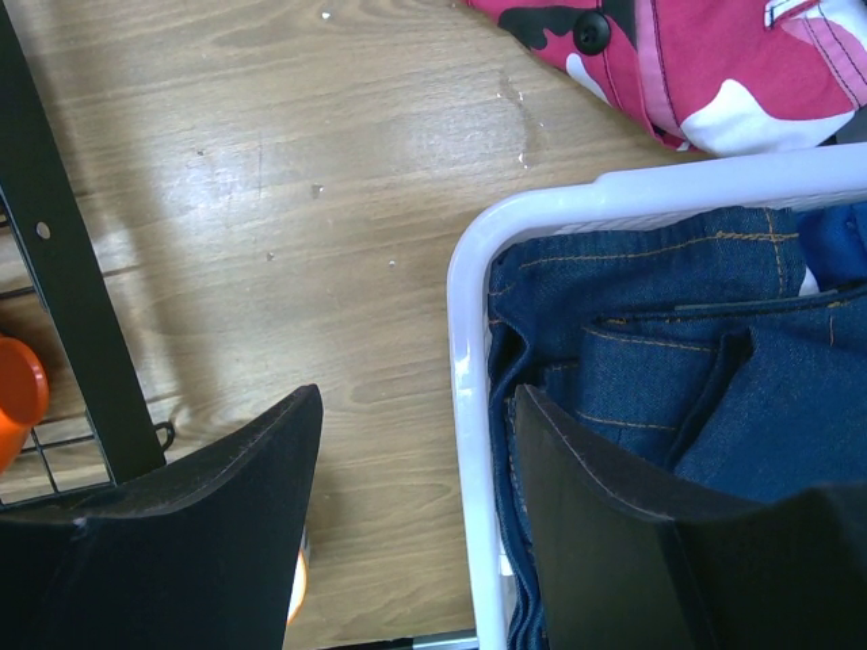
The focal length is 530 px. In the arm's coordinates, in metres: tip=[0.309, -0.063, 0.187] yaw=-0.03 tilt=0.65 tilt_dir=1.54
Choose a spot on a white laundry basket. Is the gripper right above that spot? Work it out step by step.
White laundry basket: pixel (642, 199)
Spot straight below the gripper: (426, 296)
Offset right in the image ≈ 0.085 m
Offset up in the image ≈ 0.055 m
Image right, in the arm's axes = (cos(yaw), sin(yaw)) = (cos(-0.03), sin(-0.03)) = (1.000, -0.030)
Image up, in the arm's axes = (-sin(yaw), cos(yaw)) = (0.030, 1.000)
Move = offset right × image right + offset up × image up = 0.085 × (1.000, -0.030) + 0.055 × (0.030, 1.000) = (0.087, 0.052) m
New position = tip + move = (0.309, -0.063) + (0.087, 0.052) = (0.396, -0.011) m
Distance to move = √(0.087² + 0.052²) = 0.101 m
Lined up (within 0.02 m)? 0.101 ≥ 0.02, so no
